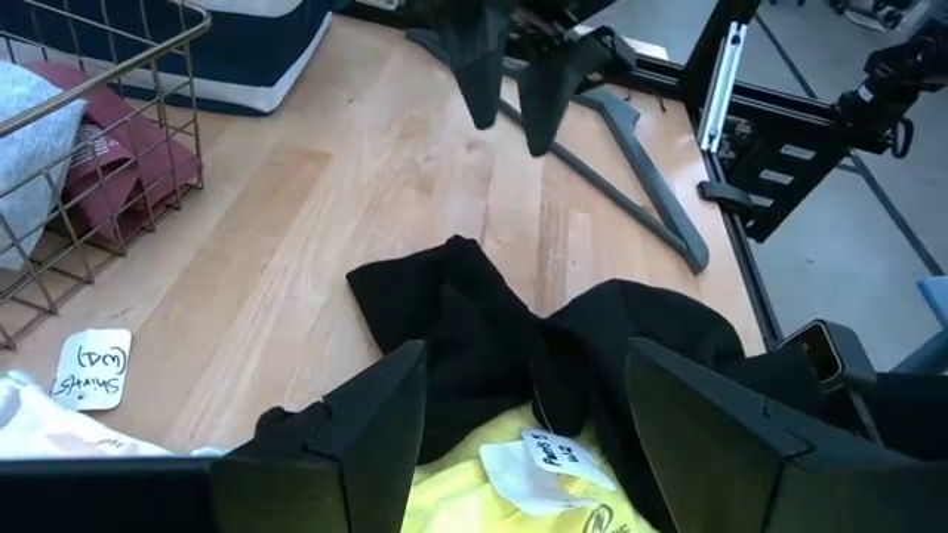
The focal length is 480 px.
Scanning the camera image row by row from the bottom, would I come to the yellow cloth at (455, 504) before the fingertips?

yes

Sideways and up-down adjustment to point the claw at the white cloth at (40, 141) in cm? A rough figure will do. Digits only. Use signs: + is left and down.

24, -3

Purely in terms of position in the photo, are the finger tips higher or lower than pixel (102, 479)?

higher

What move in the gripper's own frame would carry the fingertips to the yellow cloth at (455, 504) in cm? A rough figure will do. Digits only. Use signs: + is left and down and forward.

2, 9, 4

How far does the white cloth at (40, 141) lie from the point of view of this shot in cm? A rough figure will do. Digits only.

24

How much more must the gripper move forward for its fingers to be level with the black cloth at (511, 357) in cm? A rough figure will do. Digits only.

12

